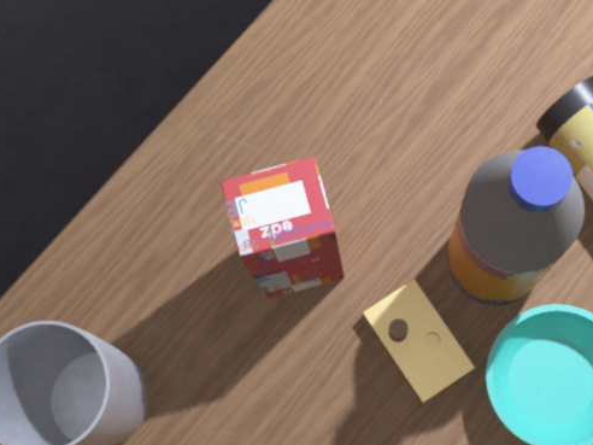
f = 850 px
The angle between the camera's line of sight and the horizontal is 73 deg.
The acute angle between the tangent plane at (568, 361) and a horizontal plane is 0 deg.
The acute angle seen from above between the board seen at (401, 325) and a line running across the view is 58 deg.
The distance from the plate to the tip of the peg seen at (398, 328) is 21 mm.
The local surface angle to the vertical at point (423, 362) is 90 deg.
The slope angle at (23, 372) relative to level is 88 deg.
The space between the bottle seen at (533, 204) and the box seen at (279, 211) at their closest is 71 mm.
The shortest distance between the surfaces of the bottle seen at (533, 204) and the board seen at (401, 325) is 23 mm.
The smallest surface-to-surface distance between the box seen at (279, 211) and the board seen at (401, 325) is 28 mm.
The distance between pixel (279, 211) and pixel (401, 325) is 122 mm.
